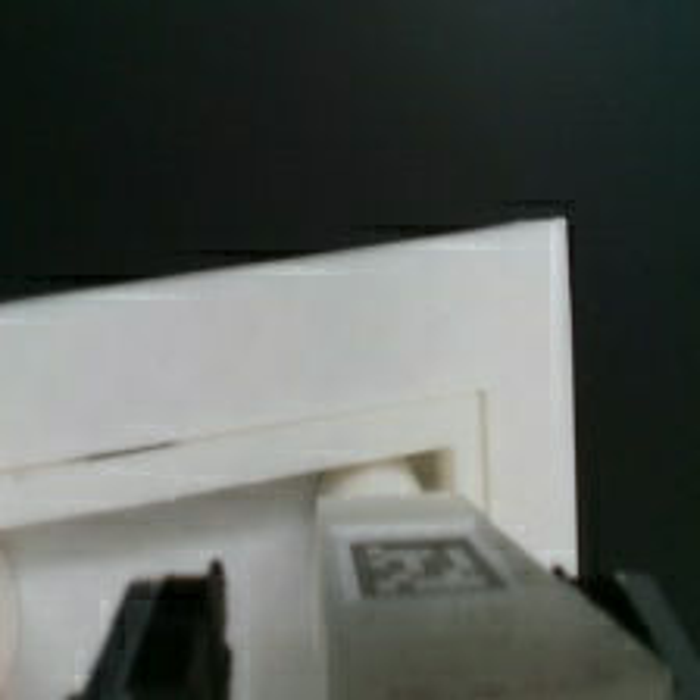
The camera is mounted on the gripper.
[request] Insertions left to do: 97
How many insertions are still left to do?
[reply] 97 insertions
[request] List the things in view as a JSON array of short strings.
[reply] ["white frame-like piece with a recess", "pale block-like object", "square black-and-white code", "dark gripper fingers"]
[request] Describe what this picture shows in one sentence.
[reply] A blurry close-up shows a pale block-like object with a square black-and-white code on it, held near dark gripper fingers in front of a white frame-like piece with a recessed middle, against a dark background.
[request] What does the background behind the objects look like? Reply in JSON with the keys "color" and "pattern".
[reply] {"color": "black", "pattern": "plain"}
[request] Work out whether the large white panel located at (282, 351) or pixel (492, 107) is the more distant one. Return JSON.
[reply] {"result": "pixel (492, 107)"}
